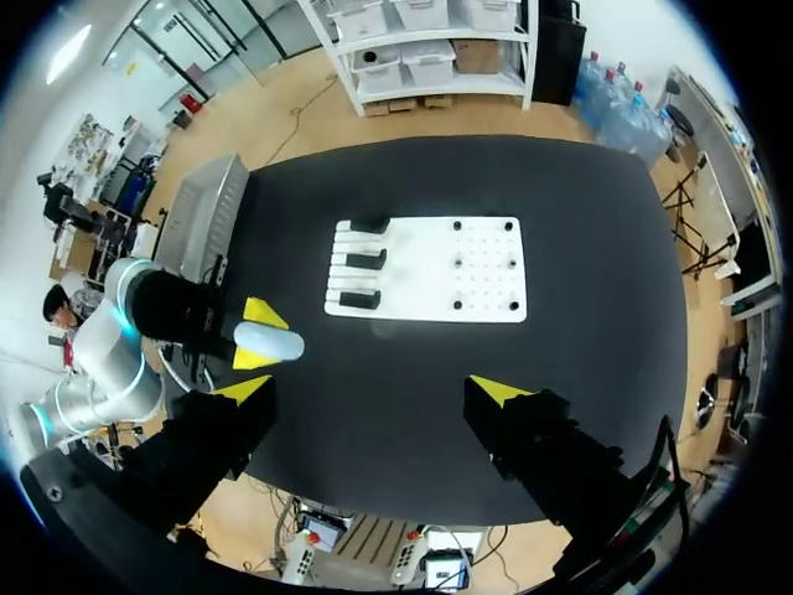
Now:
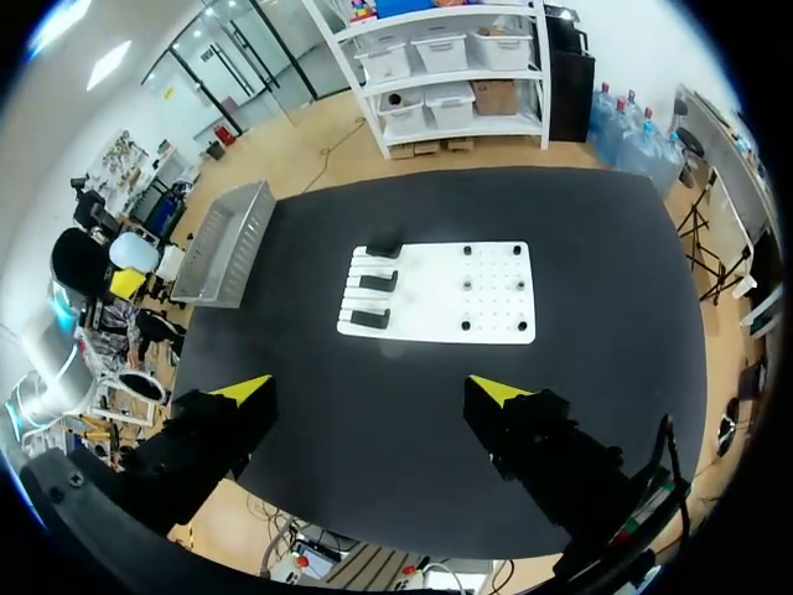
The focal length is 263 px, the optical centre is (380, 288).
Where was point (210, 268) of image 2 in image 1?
[187, 247]
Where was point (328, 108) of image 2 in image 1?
[298, 66]
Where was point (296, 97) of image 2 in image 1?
[264, 57]
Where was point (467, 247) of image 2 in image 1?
[457, 222]
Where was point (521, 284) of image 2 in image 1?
[512, 262]
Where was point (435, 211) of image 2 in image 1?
[421, 182]
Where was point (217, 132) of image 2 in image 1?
[183, 100]
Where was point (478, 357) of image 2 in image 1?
[471, 337]
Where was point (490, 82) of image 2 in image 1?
[471, 41]
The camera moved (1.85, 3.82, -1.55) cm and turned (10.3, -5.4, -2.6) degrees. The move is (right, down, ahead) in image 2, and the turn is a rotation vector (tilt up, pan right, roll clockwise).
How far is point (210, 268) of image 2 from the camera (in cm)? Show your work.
Same point in image 1: (187, 247)
Lens distortion: too large to triangulate
Depth by eye: about 63.7 cm
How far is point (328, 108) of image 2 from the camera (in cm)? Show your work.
Same point in image 1: (298, 66)
Lens distortion: too large to triangulate
Depth by eye: about 255.5 cm
